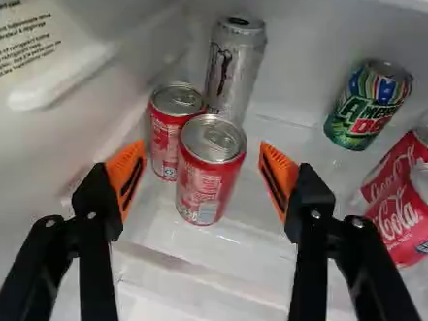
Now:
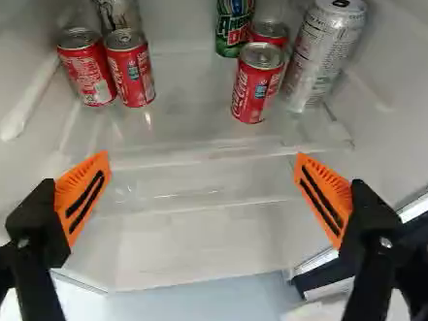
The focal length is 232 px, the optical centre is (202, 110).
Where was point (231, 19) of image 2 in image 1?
[368, 105]
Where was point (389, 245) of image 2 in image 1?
on the gripper
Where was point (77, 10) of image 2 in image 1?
[186, 47]
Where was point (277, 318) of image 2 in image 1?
out of view
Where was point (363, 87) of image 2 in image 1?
out of view
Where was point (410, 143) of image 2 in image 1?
out of view
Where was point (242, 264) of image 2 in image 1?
out of view
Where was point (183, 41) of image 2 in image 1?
[287, 107]
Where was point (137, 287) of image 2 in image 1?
out of view
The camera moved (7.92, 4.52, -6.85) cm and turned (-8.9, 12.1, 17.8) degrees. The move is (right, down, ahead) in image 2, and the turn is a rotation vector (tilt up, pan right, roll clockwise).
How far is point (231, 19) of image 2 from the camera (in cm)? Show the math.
Match in image 1: (368, 105)
Lens distortion: small
With the camera's turn undone = (368, 105) rotated by (8.9, -12.1, -17.8) degrees = (293, 32)
Shift in x = 293 - 231 = 62 px
Pixels from centre = 293 - 202 = 91 px
Depth = (focal length · move right - pixels from centre · move ahead) / shift = (232 · 7.92 - 91 · (-6.85)) / 62 = (1837.44 - (-623.35)) / 62 = 2460.79 / 62 = 39.7 cm
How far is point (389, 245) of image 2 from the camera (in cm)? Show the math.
Match in image 1: it moves with the camera, so can't triangulate
Depth by eye ≈ 10.3 cm
